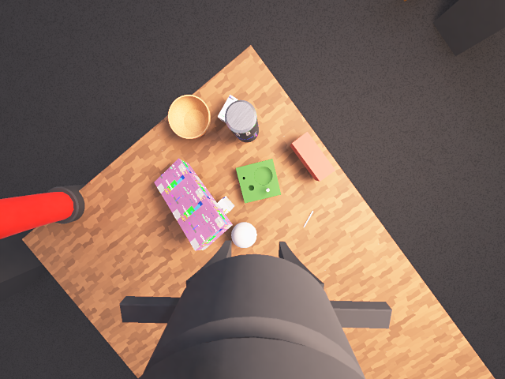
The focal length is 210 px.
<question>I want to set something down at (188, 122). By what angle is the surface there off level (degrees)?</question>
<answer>approx. 1°</answer>
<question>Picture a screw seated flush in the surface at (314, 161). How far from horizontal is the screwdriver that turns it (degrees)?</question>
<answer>approx. 90°</answer>
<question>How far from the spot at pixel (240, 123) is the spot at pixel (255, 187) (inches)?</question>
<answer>approx. 6.5 inches</answer>
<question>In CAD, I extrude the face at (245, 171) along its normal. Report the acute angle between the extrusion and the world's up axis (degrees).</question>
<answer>approx. 0°</answer>
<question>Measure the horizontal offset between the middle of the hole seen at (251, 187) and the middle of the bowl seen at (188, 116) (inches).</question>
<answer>approx. 7.8 inches</answer>
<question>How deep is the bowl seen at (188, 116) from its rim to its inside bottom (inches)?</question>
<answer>approx. 1.3 inches</answer>
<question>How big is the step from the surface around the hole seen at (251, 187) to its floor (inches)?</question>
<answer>approx. 0.4 inches</answer>
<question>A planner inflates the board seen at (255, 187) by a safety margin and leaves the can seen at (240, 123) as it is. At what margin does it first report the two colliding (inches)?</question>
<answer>approx. 1.9 inches</answer>
